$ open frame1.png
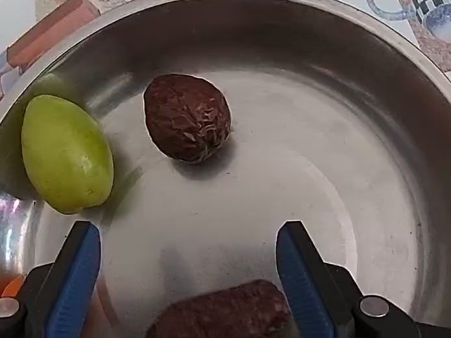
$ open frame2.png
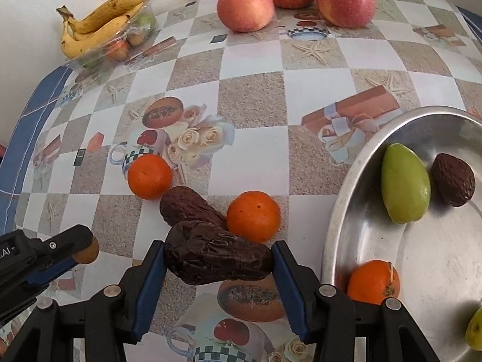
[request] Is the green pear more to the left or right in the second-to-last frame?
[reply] Left.
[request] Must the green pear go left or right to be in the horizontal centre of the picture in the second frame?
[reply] Left.
